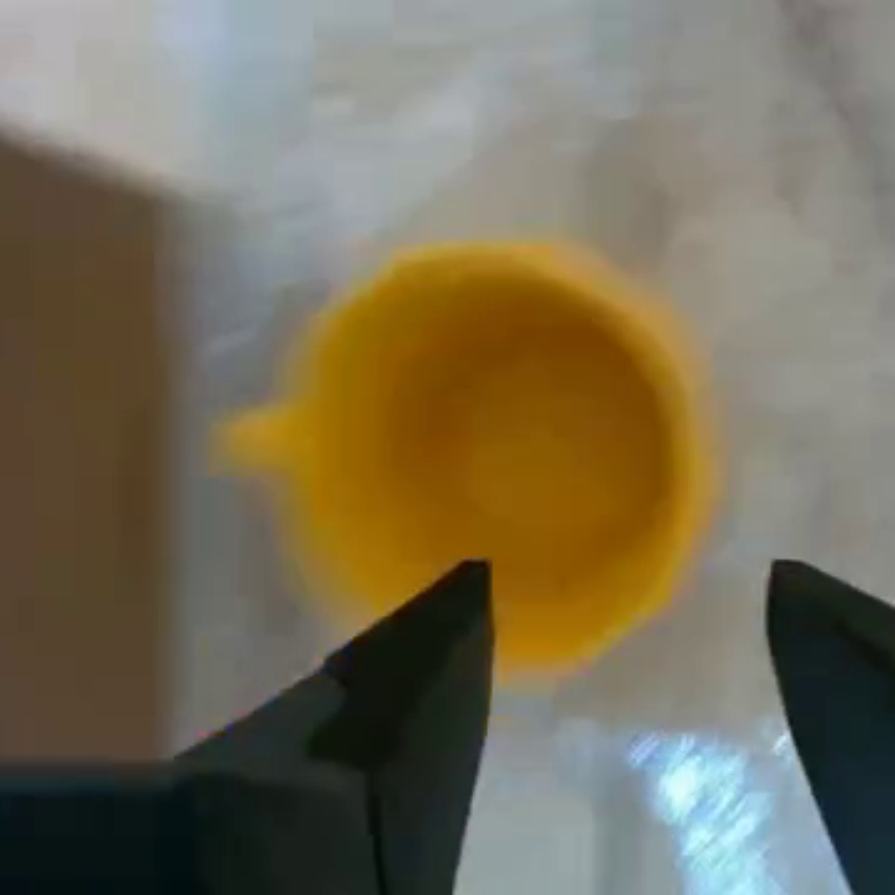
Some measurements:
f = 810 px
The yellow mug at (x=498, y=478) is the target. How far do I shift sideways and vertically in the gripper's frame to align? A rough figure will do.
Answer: 0.03 m to the left, 0.04 m down
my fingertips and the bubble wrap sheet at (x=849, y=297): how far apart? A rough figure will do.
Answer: 0.19 m
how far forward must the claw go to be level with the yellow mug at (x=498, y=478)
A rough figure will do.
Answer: 0.15 m
